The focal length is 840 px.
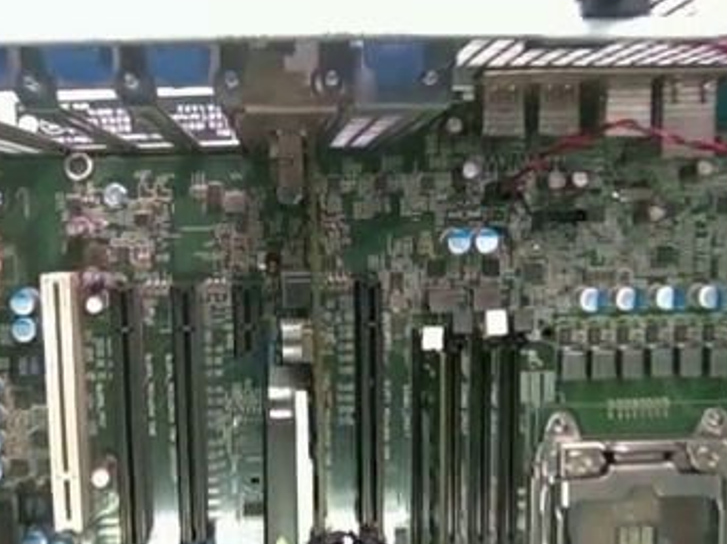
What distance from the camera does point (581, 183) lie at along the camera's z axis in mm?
280

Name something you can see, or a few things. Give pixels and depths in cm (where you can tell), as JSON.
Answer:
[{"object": "gpu", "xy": [290, 455]}, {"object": "empty processor socket", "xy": [647, 540], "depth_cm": 29.9}]

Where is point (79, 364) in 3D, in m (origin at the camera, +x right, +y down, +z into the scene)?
(-0.095, 0.031, 0.274)

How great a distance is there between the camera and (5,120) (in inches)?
7.62

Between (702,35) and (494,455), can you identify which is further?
(494,455)

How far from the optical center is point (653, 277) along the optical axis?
297mm

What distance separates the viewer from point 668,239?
0.974 ft

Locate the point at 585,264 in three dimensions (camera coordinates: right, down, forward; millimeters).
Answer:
(76, -2, 294)

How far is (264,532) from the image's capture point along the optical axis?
28.3 cm

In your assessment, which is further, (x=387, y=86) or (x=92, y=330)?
(x=92, y=330)

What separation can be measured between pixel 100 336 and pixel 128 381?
18 millimetres

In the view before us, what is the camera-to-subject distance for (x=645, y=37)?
5.54 inches

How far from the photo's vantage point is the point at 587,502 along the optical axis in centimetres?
29.6

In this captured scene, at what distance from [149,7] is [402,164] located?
0.536 feet

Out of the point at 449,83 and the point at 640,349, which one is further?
the point at 640,349

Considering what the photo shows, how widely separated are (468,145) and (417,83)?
4.46 inches

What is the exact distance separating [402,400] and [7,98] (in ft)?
0.538

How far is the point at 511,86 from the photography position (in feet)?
0.883
